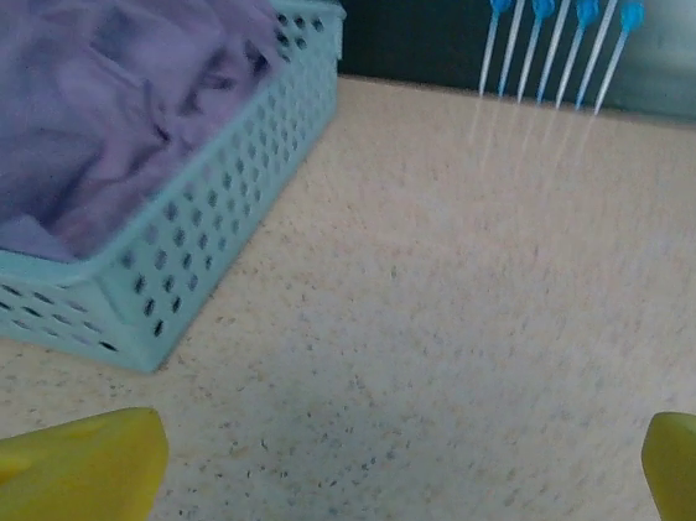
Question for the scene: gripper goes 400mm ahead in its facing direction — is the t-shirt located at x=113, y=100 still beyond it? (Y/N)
N.
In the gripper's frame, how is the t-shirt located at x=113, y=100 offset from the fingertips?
Move the gripper 16.3cm to the left, 3.0cm up and 20.8cm forward.
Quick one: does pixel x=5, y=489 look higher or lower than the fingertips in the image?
Pixel x=5, y=489 is lower in the image.
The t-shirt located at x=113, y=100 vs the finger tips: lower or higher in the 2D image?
The t-shirt located at x=113, y=100 is higher in the 2D image.
